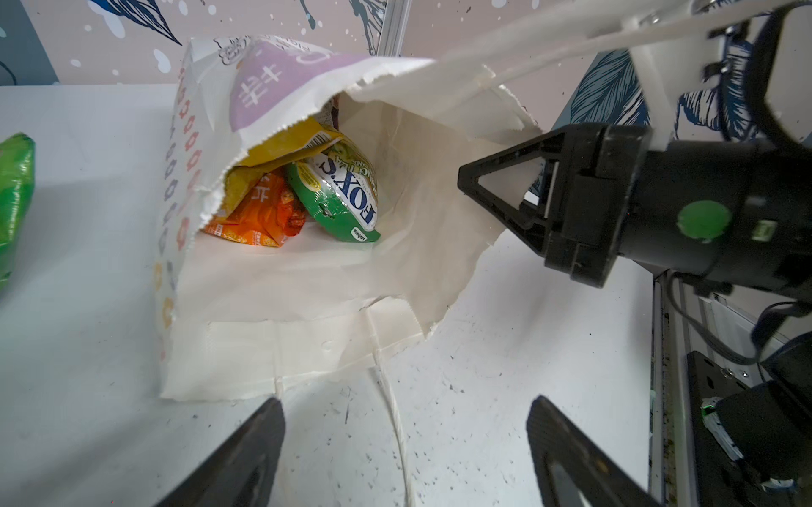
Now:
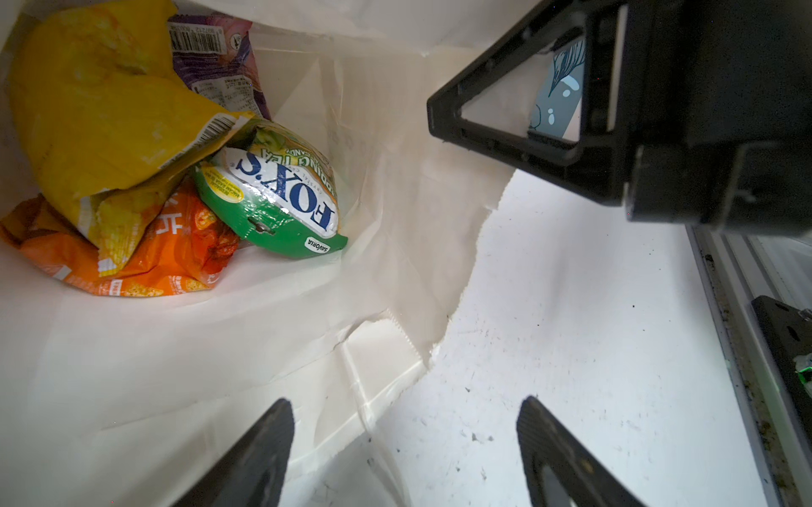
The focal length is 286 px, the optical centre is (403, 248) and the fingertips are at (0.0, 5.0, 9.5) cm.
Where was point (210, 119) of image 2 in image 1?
[315, 134]
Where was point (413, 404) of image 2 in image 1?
[412, 357]
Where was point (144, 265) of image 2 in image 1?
[238, 219]
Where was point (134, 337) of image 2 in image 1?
[225, 266]
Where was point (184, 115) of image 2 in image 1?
[300, 129]
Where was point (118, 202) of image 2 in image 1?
[240, 173]
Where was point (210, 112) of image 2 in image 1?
[316, 129]
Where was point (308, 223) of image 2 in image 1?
[358, 217]
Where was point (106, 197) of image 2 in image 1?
[236, 169]
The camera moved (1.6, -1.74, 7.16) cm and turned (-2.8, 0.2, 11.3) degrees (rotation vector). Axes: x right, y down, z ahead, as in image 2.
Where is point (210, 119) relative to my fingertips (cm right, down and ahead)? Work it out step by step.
In image 1: (315, 134)
Lens distortion: small
Without the rotation = (315, 134) rotated by (2.8, -0.2, -11.3) degrees = (290, 138)
Disparity in x = 290 - 210 = 80 px
Pixels from centre = 290 - 403 = -113 px
Depth = (focal length * move right - pixels from centre * move ahead) / disparity = (286 * 1.6 - (-113) * 7.16) / 80 = (457.6 - (-809.08)) / 80 = 1266.68 / 80 = 15.8 cm
Right of the camera ~ -10.7 cm
Down from the camera ~ -6.7 cm
Offset = (right, down, depth) - fingertips = (-10.7, -6.7, 15.8) - (0.0, 5.0, 9.5) = (-10.7, -11.7, 6.3) cm
Would closing now pinch that exact spot? no
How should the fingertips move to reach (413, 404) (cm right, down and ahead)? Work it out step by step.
In image 1: (412, 357)
Lens distortion: small
Without the rotation = (412, 357) rotated by (2.8, -0.2, -11.3) degrees = (430, 338)
Disparity in y = 338 - 404 = -66 px
Pixels from centre = 338 - 248 = 90 px
Depth = (focal length * move down - pixels from centre * move ahead) / disparity = (286 * (-1.74) - 90 * 7.16) / (-66) = (-497.64 - 644.4) / (-66) = -1142.04 / (-66) = 17.3 cm
Right of the camera ~ 0.6 cm
Down from the camera ~ 8.9 cm
Offset = (right, down, depth) - fingertips = (0.6, 8.9, 17.3) - (0.0, 5.0, 9.5) = (0.6, 3.9, 7.8) cm
Would closing now pinch that exact spot? no
